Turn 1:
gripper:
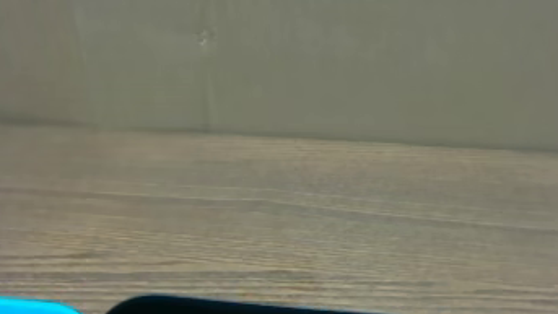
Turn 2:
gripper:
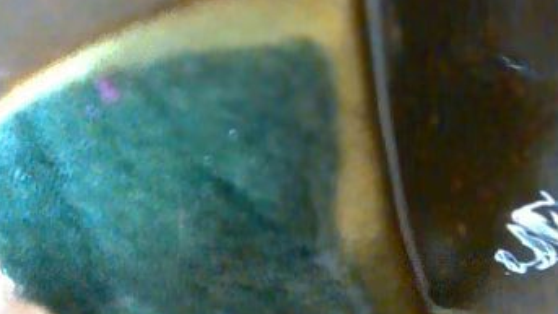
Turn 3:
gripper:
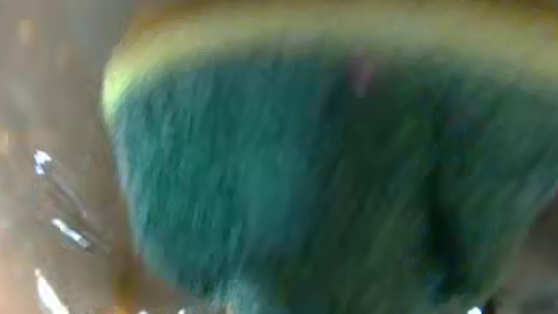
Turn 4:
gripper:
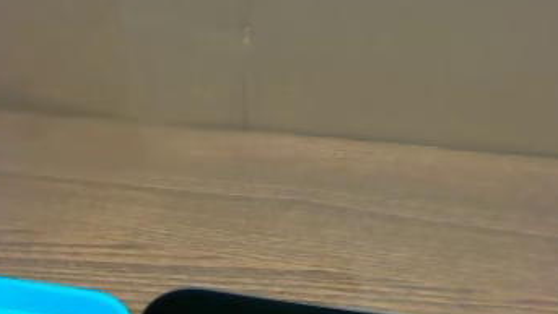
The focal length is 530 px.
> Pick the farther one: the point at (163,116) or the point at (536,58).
The point at (163,116).
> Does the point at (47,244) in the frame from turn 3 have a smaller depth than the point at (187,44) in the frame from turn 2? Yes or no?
No.
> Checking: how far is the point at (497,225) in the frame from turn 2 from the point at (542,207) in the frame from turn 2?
Approx. 0.8 centimeters.
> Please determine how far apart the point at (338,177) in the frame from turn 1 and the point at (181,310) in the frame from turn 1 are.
Approx. 26.8 centimeters.
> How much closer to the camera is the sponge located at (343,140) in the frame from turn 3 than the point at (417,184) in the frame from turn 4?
45.5 centimeters.
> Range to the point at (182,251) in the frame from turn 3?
Approx. 8.8 centimeters.
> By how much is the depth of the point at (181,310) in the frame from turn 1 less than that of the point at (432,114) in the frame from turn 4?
28.0 centimeters.
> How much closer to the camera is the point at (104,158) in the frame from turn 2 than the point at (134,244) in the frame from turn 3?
2.7 centimeters.
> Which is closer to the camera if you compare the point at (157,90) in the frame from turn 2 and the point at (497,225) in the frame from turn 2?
The point at (157,90) in the frame from turn 2.
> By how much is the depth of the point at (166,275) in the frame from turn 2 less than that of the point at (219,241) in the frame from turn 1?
37.0 centimeters.
